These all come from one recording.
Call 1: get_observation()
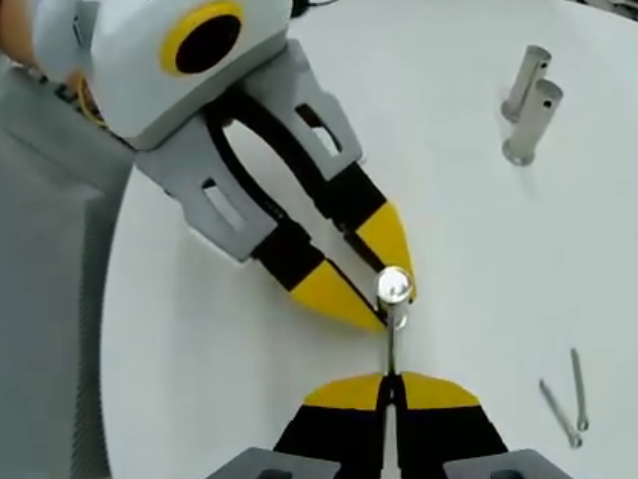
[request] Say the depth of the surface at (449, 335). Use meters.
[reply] 0.161m
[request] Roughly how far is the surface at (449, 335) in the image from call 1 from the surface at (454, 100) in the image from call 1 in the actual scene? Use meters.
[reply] 0.184m
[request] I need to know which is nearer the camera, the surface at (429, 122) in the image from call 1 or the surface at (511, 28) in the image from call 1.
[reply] The surface at (429, 122) in the image from call 1
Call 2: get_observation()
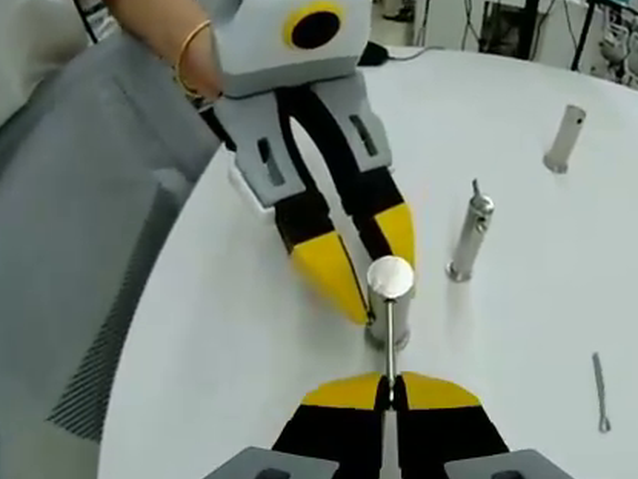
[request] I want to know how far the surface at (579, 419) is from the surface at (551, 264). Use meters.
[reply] 0.112m
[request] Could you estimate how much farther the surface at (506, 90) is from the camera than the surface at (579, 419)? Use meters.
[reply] 0.221m
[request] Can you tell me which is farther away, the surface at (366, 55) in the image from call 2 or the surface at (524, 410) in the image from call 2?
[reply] The surface at (366, 55) in the image from call 2
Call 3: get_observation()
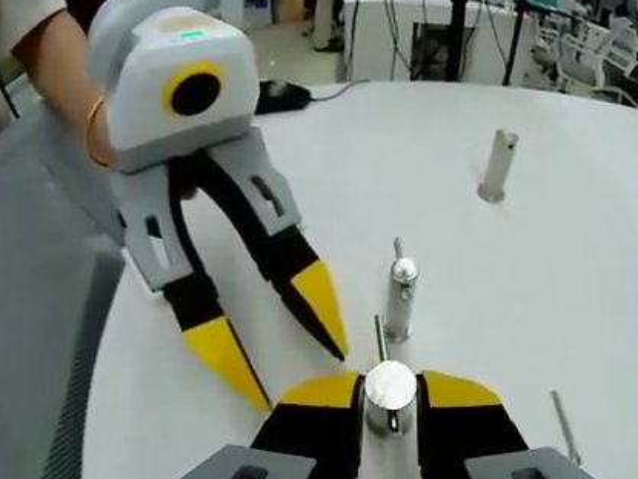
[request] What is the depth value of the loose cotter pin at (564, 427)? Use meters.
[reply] 0.126m
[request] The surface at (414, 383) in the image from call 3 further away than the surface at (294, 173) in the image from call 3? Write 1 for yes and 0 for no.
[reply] 0
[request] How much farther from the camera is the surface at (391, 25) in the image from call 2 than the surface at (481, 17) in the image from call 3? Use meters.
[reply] 1.340m
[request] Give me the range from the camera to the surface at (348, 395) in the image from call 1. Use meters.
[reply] 0.091m
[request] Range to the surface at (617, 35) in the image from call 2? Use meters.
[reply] 1.247m
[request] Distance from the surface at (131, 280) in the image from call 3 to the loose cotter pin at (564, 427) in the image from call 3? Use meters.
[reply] 0.332m
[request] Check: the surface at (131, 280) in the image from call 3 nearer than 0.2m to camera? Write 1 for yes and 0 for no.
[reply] 0
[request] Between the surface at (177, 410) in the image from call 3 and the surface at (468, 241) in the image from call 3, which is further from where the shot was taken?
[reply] The surface at (468, 241) in the image from call 3
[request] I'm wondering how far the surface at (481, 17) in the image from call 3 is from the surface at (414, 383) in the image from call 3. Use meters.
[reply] 2.124m
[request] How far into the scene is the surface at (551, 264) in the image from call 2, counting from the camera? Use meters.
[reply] 0.186m
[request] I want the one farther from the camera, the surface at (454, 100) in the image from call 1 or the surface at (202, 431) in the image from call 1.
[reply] The surface at (454, 100) in the image from call 1
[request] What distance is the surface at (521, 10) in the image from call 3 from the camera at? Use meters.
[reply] 1.164m
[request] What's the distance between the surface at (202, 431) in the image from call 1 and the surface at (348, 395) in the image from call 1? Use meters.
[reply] 0.126m
